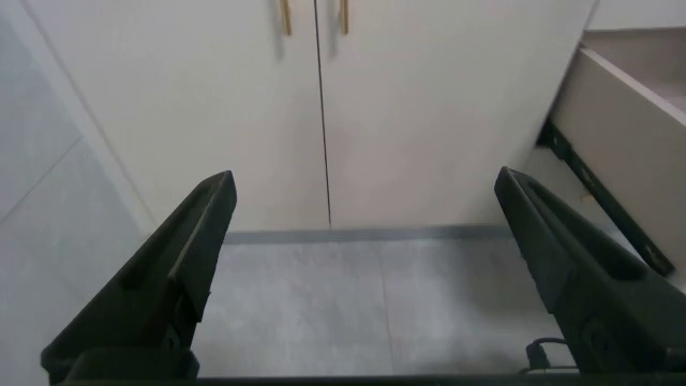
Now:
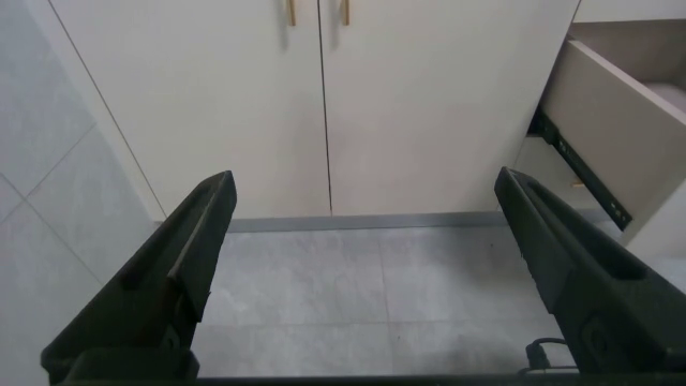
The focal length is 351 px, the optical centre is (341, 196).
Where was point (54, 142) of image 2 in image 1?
[35, 157]
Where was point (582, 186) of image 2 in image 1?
[591, 198]
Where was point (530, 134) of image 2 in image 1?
[539, 145]
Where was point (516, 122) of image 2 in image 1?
[523, 131]
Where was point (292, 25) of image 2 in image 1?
[287, 34]
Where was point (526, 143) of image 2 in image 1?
[535, 155]
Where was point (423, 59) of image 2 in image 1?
[427, 69]
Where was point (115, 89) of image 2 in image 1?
[101, 100]
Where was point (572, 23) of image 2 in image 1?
[585, 30]
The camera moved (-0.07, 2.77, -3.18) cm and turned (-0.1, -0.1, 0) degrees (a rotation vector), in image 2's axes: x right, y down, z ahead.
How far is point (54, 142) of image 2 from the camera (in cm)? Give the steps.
In image 1: (35, 157)
Lens distortion: small
Corrected for the turn = (35, 157) rotated by (0.1, 0.1, 0) degrees = (36, 156)
Shift in x = 36 - 54 = -18 px
Pixels from centre = 36 - 341 = -305 px
Depth = (focal length * move right - pixels from centre * move ahead) / shift = (351 * (-0.07) - (-305) * (-3.18)) / (-18) = (-24.57 - 969.9) / (-18) = -994.47 / (-18) = 55.2 cm
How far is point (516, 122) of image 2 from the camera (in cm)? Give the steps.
In image 1: (523, 131)
Lens distortion: small
Corrected for the turn = (523, 131) rotated by (0.1, 0.1, 0) degrees = (524, 130)
Shift in x = 524 - 516 = 8 px, too small to triangulate
Estimated depth: about 70.4 cm
